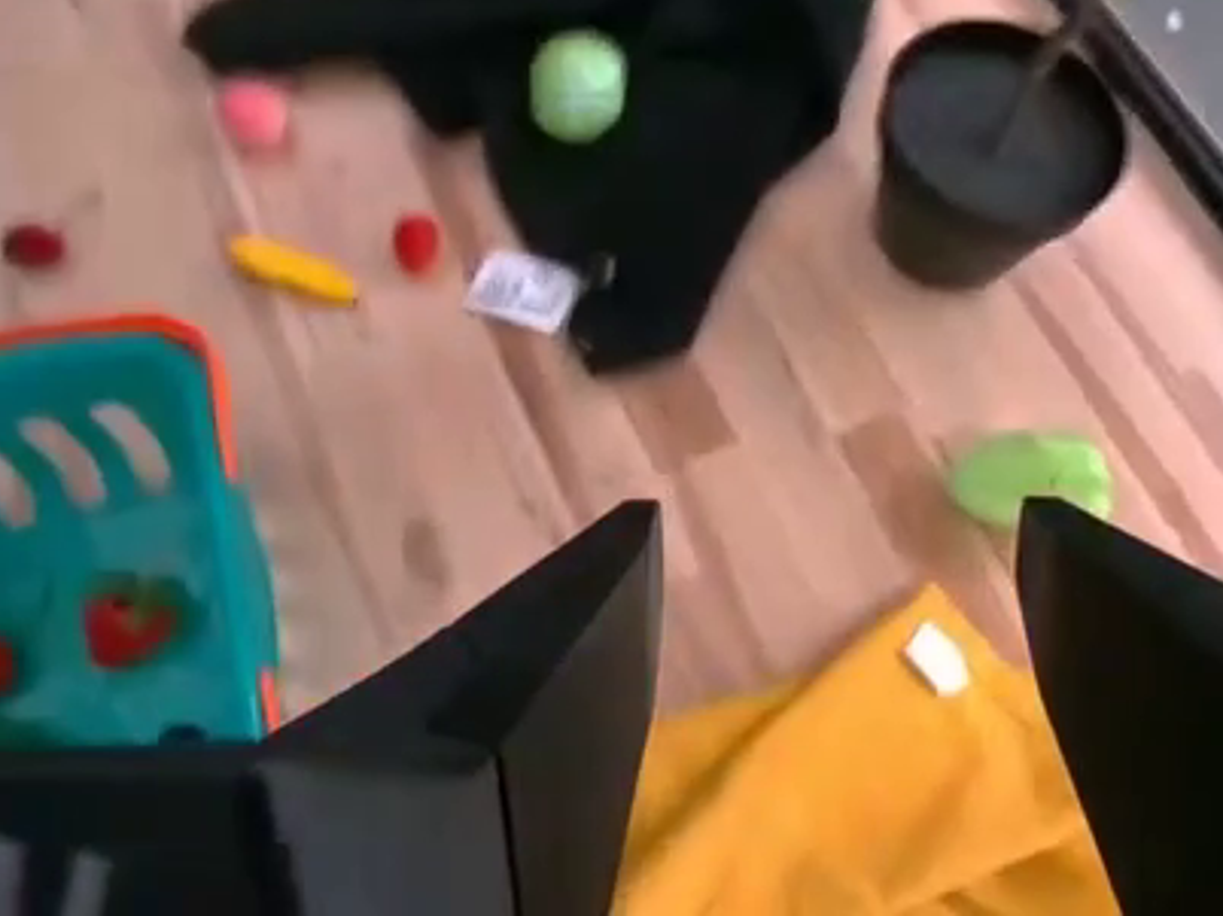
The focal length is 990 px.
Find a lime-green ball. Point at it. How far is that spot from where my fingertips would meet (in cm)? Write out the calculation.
Where the fingertips would meet: pixel (856, 538), depth ~ 10.9 cm
Lime-green ball: pixel (576, 62), depth ~ 50.7 cm
Ahead = object depth - fingertip depth = 50.7 - 10.9 = 39.8 cm
Right of the fingertips ~ -10.5 cm
Down from the fingertips ~ -17.7 cm
Total distance = sqrt(ahead**2 + right**2 + down**2) = sqrt(39.8**2 + (-10.5)**2 + (-17.7)**2) = 44.8 cm
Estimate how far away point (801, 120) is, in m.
0.548
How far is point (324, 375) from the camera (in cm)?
46.6
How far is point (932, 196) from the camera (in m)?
0.448
